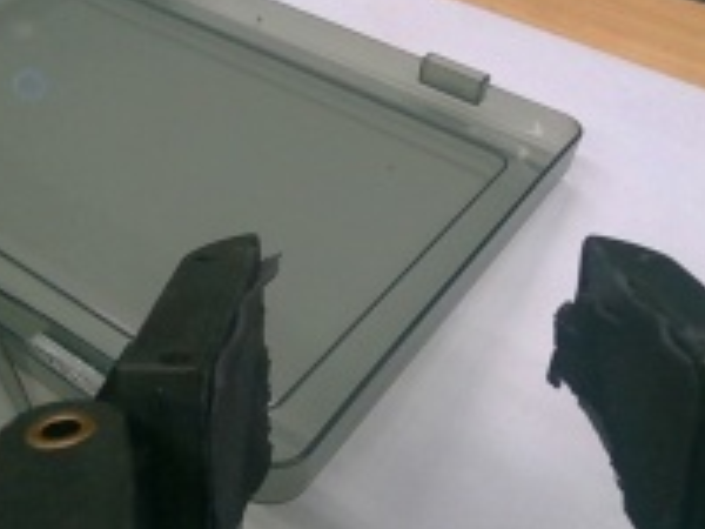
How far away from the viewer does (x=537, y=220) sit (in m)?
0.202

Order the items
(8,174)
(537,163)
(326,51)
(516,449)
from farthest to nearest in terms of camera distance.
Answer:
(326,51) > (537,163) > (8,174) > (516,449)

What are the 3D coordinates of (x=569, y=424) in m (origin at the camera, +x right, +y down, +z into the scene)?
(0.045, 0.034, 0.161)

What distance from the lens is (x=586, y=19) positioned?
12.25 inches

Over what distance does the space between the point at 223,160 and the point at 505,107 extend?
3.34 inches

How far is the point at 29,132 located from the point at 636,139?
17.4cm

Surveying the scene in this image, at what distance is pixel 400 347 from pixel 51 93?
13.4 cm

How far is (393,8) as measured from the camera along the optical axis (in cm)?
27.1

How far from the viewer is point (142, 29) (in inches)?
9.89

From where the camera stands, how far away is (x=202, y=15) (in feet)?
0.856

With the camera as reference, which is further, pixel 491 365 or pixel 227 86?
pixel 227 86

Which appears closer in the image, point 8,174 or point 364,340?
point 364,340

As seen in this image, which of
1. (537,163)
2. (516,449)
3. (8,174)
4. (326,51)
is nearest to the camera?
(516,449)

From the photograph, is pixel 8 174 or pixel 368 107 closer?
pixel 8 174

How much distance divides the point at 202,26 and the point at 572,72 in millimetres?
124

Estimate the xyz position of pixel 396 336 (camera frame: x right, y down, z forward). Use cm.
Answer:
(1.0, 1.6, 16.9)

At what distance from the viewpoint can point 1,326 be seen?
0.348 feet

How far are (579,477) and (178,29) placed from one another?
187 millimetres

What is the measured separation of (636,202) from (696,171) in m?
0.025

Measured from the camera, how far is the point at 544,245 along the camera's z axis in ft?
0.643

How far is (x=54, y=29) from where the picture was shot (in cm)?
24.8

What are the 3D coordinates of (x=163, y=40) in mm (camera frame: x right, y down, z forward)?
(-61, -73, 248)

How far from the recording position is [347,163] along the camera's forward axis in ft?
0.693
